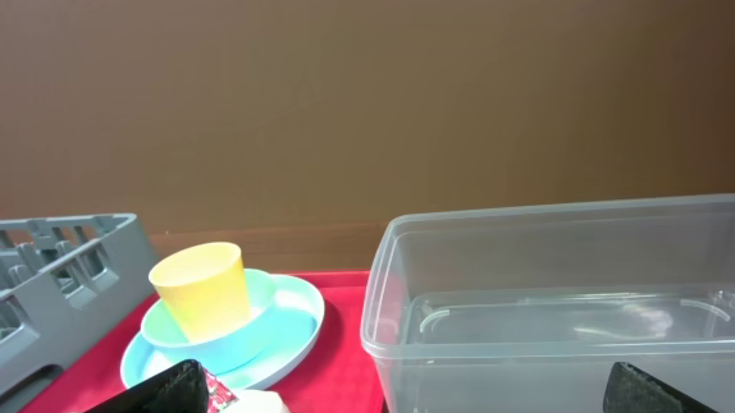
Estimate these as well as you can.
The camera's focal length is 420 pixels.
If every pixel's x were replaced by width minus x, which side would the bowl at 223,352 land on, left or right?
Right

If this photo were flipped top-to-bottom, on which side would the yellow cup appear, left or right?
Left

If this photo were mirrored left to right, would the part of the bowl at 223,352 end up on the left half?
No

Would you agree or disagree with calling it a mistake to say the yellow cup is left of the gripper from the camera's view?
Disagree

